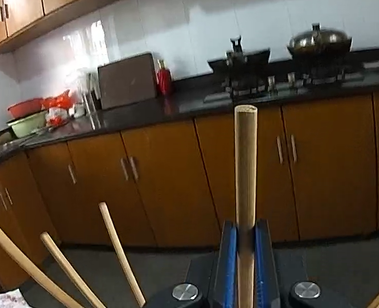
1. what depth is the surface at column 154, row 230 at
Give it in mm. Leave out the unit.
1645
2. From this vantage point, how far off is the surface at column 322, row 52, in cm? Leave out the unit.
124.8
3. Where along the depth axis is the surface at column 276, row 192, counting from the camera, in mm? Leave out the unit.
1340
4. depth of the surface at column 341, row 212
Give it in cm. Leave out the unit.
127.9
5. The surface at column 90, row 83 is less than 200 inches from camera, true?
yep
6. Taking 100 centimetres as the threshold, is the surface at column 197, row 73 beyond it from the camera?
yep
